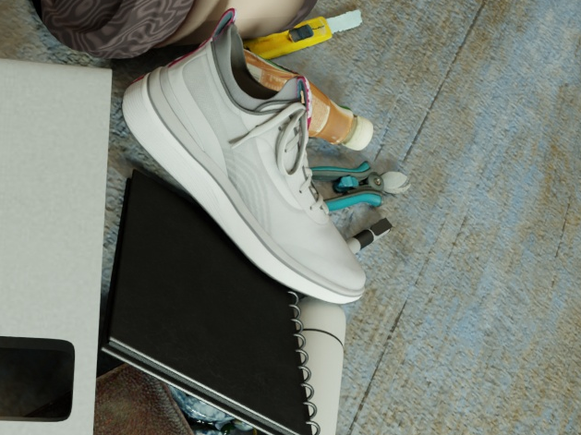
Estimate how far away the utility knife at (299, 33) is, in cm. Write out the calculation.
Edges: (249, 51), (361, 12)
True span across the view ~ 12.3 cm
Span in the image = sqrt((361 - 249)**2 + (51 - 12)**2) = 119 px
Focal length ~ 850 px
Depth = focal length * true span / span in the image = 850 * 12.3 / 119 = 87.9 cm
